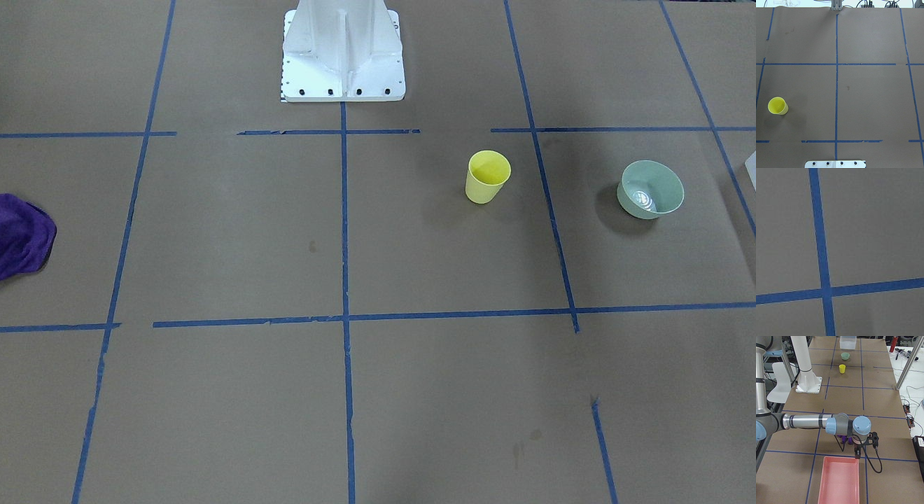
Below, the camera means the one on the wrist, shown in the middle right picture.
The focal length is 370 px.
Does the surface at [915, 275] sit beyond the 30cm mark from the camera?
yep

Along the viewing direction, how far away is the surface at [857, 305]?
39.4cm

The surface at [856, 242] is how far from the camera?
40.6cm

